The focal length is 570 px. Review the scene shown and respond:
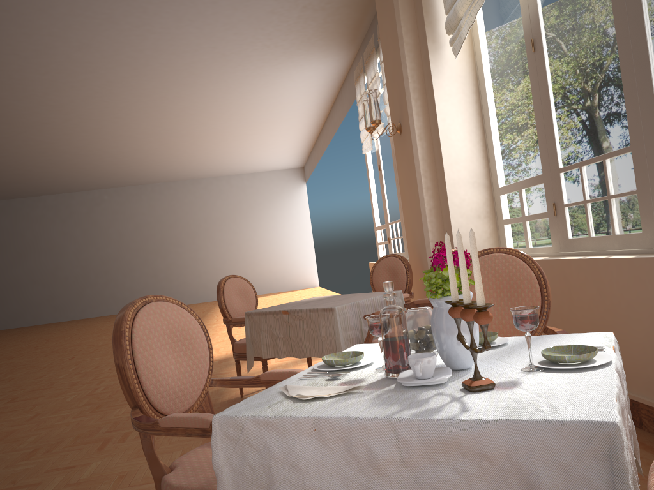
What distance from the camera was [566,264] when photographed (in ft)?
10.1

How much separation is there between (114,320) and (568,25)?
14257 mm

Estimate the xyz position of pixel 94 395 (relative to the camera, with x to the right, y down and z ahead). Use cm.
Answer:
(-211, 130, 513)

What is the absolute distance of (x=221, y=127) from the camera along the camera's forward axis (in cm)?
1210

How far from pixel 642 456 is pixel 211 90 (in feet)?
28.4

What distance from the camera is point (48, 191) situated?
1705cm

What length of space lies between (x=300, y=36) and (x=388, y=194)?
249 cm

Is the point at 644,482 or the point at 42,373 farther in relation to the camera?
the point at 42,373

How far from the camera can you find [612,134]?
9.18ft

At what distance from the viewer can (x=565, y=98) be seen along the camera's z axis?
316cm

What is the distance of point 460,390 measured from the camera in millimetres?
1149

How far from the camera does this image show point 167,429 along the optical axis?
146cm

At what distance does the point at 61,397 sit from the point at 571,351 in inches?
200

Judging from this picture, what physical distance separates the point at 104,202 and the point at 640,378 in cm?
1771

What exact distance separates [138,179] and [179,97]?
8.08 meters

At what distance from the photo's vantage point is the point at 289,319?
140 inches

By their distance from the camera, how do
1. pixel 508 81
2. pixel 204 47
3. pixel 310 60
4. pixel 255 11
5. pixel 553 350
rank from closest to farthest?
pixel 553 350 → pixel 508 81 → pixel 255 11 → pixel 204 47 → pixel 310 60

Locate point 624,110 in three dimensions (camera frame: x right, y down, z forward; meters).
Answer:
(1.41, -0.68, 2.69)

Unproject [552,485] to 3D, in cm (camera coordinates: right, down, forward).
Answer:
(36, 37, 90)

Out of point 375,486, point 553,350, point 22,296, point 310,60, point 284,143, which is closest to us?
point 375,486

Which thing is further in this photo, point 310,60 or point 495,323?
point 310,60

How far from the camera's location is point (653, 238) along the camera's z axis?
2593 mm
